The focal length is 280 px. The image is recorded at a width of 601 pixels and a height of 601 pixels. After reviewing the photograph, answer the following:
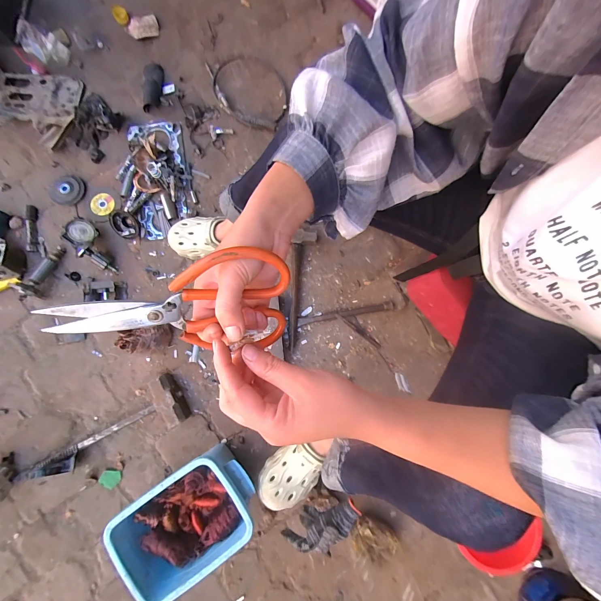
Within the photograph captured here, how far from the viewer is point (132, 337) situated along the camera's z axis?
2.125 feet

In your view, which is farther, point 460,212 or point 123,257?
point 123,257

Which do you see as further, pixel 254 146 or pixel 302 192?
pixel 254 146

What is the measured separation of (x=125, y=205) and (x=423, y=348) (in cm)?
90.4

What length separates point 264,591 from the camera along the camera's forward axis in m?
0.698

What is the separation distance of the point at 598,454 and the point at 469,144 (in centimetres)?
33.1

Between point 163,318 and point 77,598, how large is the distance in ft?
2.976

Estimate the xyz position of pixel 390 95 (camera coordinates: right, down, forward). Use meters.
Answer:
(0.086, -0.196, 0.270)

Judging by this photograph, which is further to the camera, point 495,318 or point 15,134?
point 15,134

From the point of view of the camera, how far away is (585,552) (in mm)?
195

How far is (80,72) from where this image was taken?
76.6cm

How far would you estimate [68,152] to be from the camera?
75.8cm

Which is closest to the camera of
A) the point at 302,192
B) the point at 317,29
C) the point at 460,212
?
the point at 302,192

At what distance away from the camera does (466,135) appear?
0.336 meters

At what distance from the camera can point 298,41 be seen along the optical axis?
89.6 centimetres

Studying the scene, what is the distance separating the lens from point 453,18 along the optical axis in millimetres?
209

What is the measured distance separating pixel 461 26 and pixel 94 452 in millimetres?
992

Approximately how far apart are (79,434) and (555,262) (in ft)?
3.199

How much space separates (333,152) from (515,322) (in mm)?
373

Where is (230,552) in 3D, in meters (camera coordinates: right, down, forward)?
(-0.141, 0.505, 0.567)

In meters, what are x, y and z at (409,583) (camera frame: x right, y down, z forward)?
(0.229, 0.595, 0.594)

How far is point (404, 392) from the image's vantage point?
75.8 centimetres

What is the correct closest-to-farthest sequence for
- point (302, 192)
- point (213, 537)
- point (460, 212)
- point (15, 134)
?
point (302, 192)
point (460, 212)
point (213, 537)
point (15, 134)
